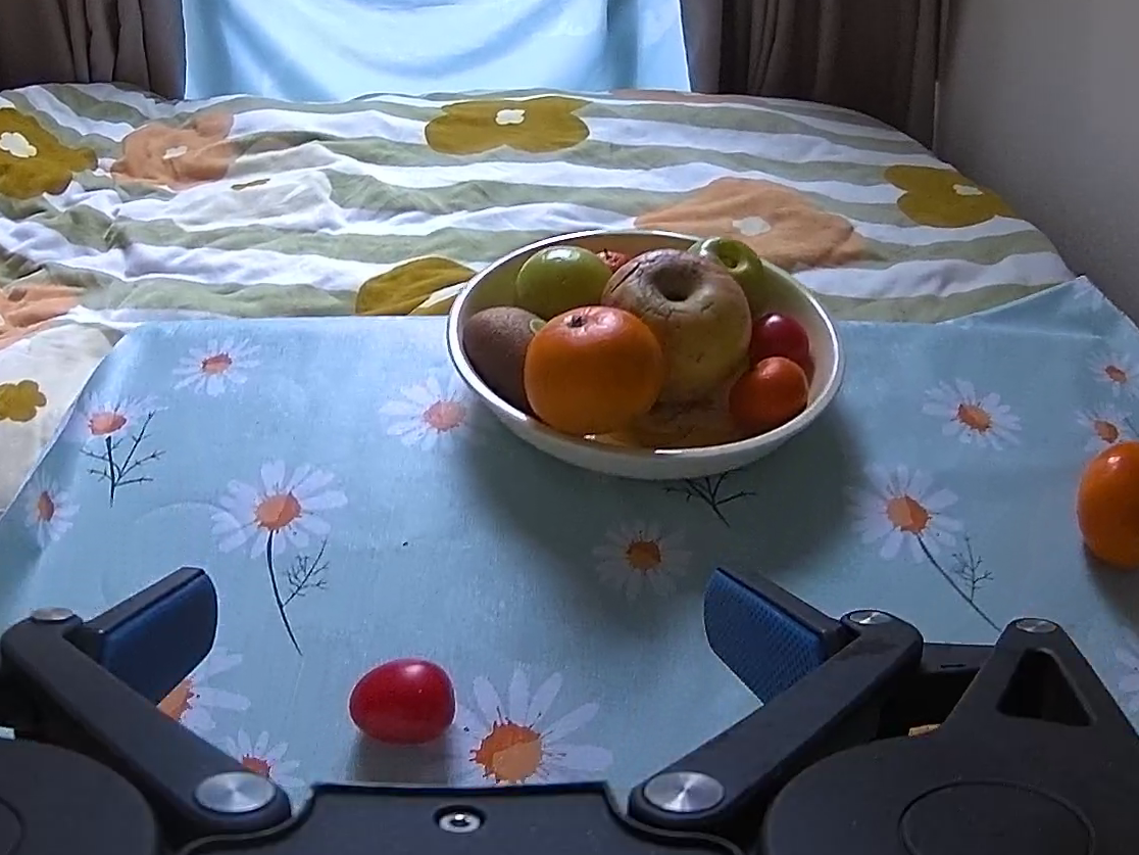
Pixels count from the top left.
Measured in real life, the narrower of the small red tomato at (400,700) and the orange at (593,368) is the small red tomato.
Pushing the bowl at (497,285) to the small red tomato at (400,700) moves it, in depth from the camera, closer
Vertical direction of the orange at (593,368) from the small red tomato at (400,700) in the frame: up
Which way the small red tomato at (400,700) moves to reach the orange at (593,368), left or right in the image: right.
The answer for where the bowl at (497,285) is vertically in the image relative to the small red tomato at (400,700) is up.
